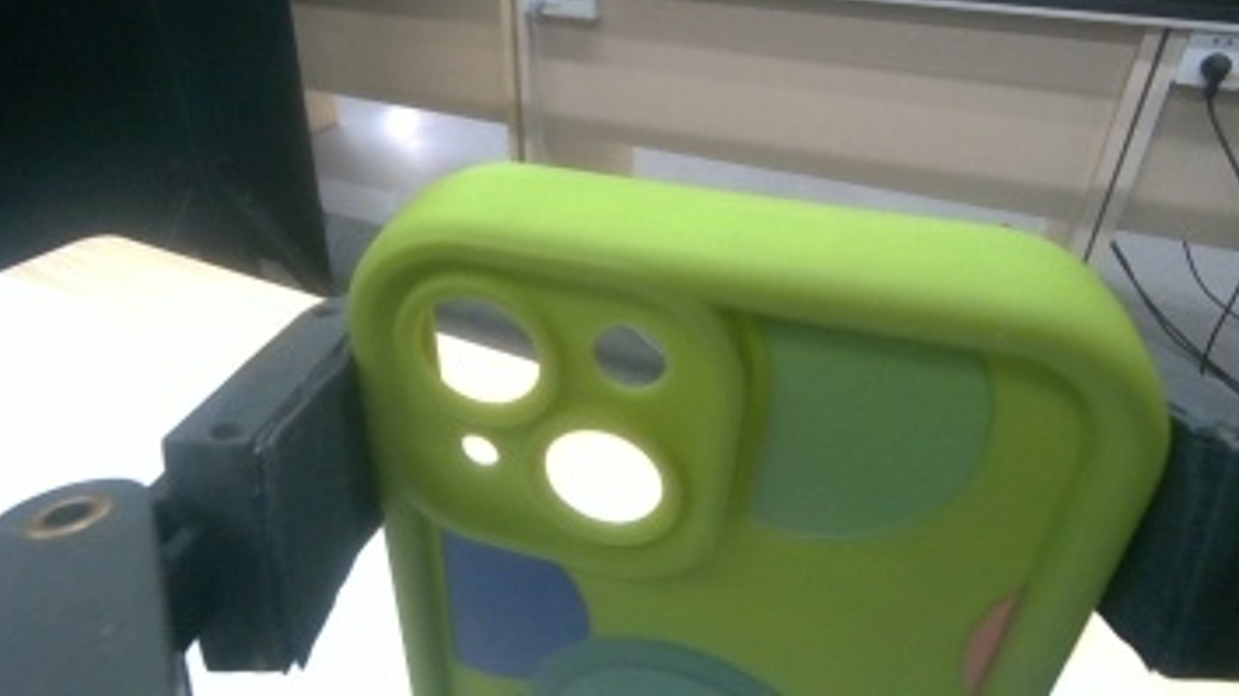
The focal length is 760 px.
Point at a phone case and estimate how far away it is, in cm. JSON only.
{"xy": [792, 484], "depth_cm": 7.6}
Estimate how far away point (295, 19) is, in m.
1.923
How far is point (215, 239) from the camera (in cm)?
152.7
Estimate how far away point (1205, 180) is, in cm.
123.1
